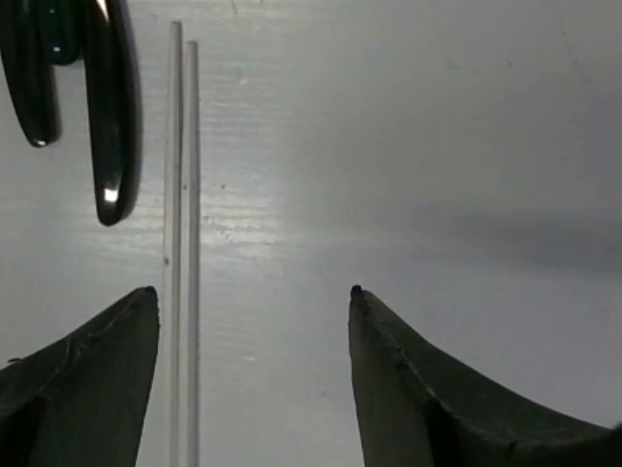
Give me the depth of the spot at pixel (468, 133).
209 mm
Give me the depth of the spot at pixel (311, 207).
223 mm
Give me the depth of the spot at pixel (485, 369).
231 mm
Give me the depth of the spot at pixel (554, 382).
229 mm
